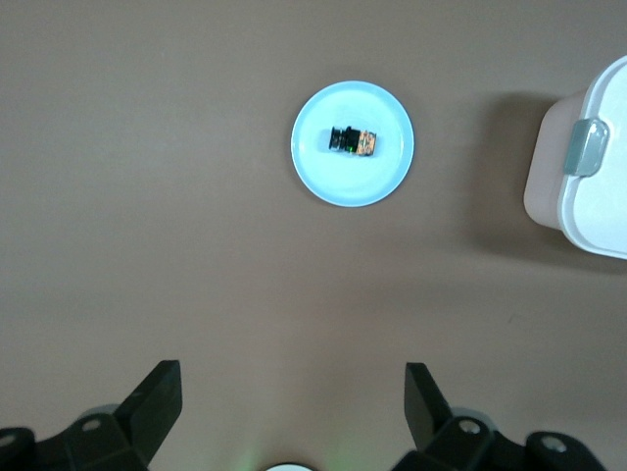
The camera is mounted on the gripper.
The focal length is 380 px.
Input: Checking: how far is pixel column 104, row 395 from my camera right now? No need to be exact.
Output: 66 centimetres
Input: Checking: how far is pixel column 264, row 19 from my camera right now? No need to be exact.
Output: 56 centimetres
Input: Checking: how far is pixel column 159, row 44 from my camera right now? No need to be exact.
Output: 57 centimetres
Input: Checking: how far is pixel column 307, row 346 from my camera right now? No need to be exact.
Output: 64 centimetres
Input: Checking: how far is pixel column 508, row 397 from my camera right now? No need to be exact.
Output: 66 centimetres
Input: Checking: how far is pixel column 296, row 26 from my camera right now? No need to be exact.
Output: 57 centimetres
